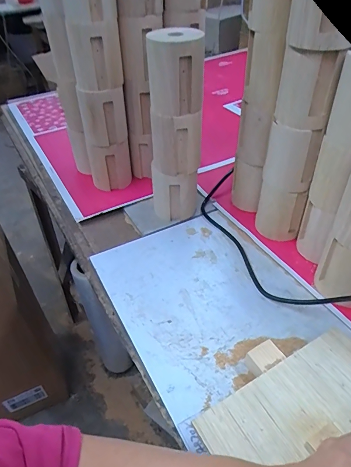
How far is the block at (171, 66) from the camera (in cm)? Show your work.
Edges: (175, 27), (175, 116)
Real size ≈ 12.9 cm
Size in pixels = 116 - 27 = 89 px
Focal length ≈ 350 px
Distance = focal length · real size / size in pixels = 350 · 12.9 / 89 = 50.7 cm
